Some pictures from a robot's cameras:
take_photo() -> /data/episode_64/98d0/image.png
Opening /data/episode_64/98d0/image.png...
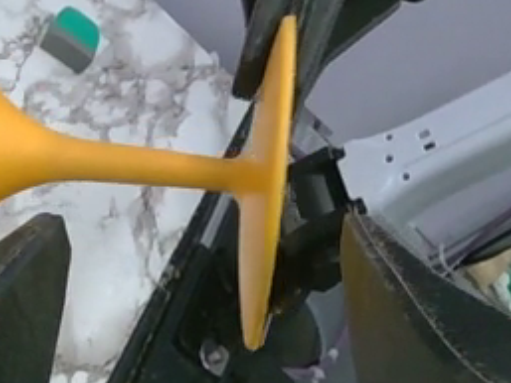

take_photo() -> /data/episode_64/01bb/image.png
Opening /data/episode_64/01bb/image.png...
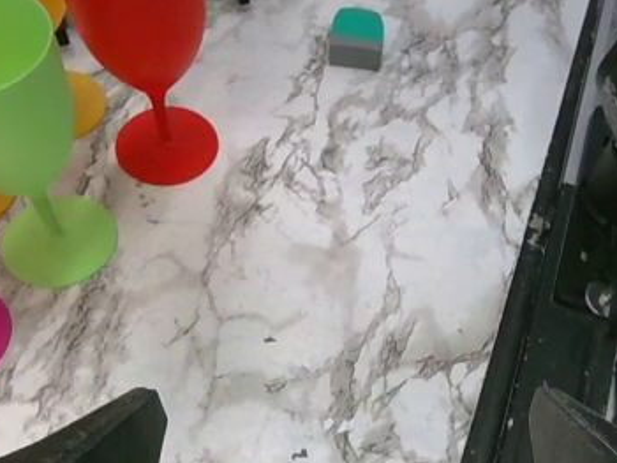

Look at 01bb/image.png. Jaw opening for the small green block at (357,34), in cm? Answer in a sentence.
To fit around the small green block at (357,34), the fingers should spread 4.5 cm.
